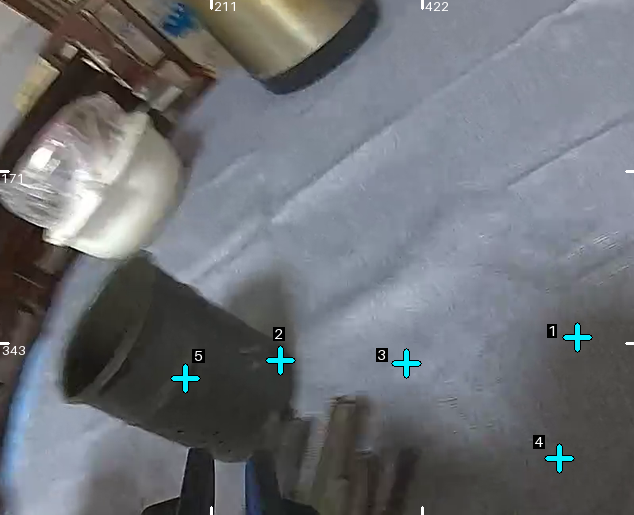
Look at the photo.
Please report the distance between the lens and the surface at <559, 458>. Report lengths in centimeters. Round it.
15

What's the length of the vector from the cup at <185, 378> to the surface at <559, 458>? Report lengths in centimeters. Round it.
16

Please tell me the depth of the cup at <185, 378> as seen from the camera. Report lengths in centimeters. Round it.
21

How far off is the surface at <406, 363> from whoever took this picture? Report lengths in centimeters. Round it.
22

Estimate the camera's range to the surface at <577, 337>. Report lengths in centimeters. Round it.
17

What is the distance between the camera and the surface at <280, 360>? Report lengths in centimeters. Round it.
26

